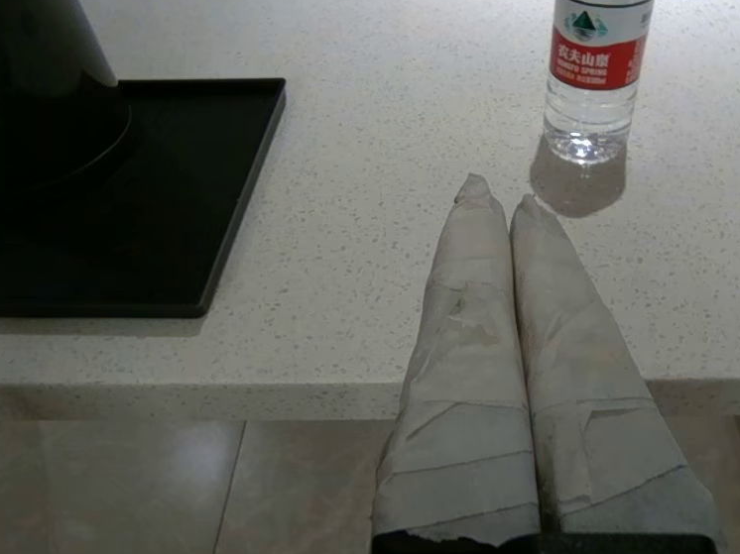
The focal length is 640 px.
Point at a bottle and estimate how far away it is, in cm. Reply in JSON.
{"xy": [592, 19], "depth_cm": 38.4}
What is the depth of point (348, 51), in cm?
57.9
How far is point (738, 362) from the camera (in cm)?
34.3
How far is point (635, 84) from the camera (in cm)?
42.5
